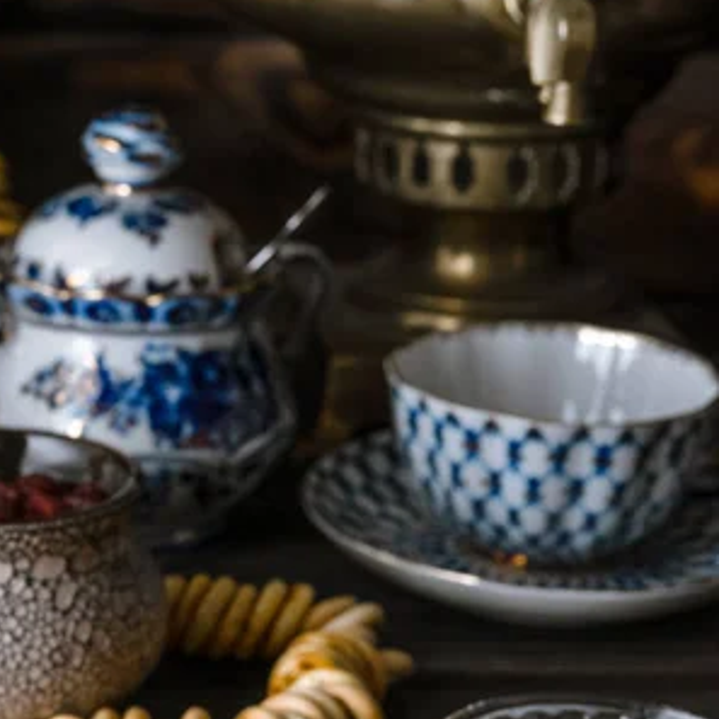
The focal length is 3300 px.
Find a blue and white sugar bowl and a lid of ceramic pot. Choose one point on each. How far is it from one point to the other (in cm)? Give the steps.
Blue and white sugar bowl: at (134, 332), depth ≈ 110.0 cm
Lid of ceramic pot: at (131, 221), depth ≈ 110.4 cm
Difference in the image plane ≈ 3.8 cm
Depth difference = 110.4 − 110.0 = 0.4 cm
Total distance = √(difference in the image plane² + depth difference²) = √(3.8² + 0.4²) = 3.8 cm
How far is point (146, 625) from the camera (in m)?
0.960
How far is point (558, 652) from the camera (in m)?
1.048
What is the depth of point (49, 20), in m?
1.382
